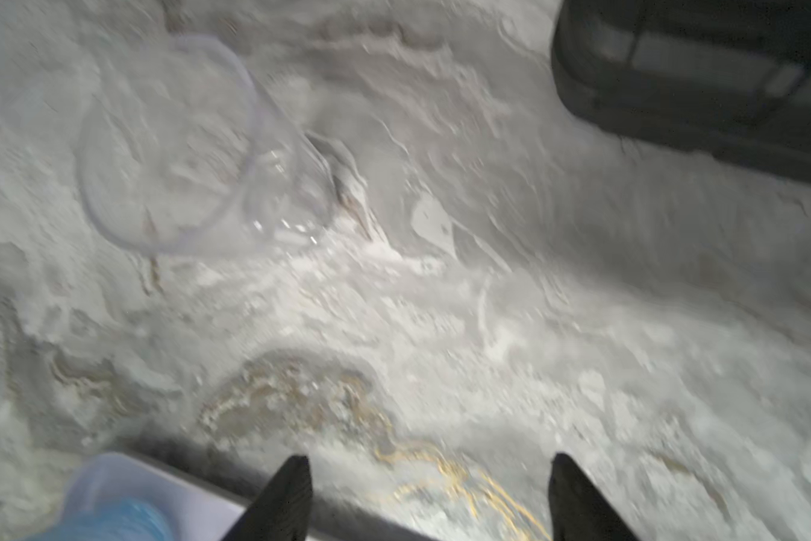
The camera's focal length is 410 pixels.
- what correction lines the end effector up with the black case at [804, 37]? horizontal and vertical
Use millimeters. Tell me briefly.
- I'd say 127 mm right and 86 mm up.
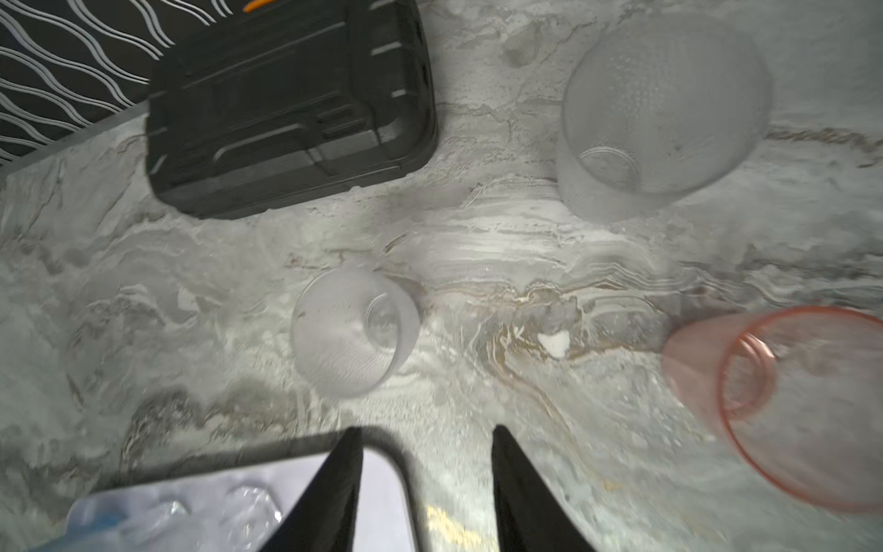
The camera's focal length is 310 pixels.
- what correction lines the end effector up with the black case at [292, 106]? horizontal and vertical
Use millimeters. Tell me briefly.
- I'd say 101 mm left and 86 mm up.
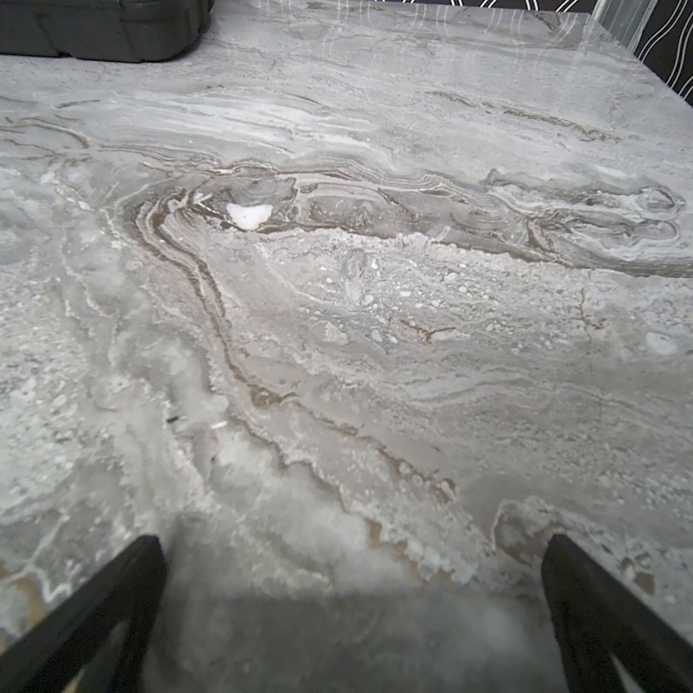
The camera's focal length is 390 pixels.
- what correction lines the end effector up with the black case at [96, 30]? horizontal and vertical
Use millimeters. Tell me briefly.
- I'd say 163 mm left and 140 mm up.
